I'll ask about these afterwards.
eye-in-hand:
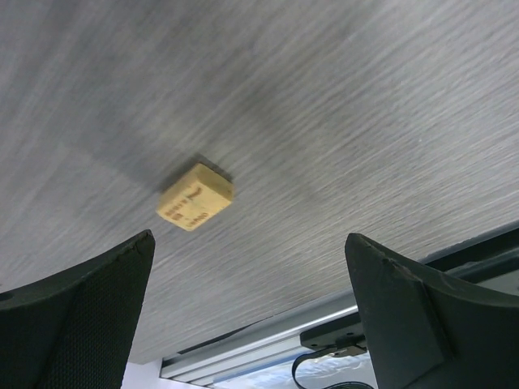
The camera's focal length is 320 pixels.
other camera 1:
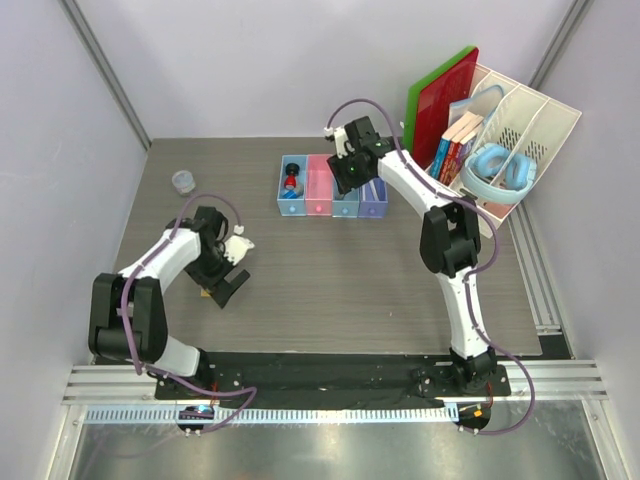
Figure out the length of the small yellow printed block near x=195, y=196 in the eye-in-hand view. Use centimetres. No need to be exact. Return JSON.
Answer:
{"result_cm": 3}
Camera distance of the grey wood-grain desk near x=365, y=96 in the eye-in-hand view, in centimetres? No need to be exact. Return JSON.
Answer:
{"result_cm": 12}
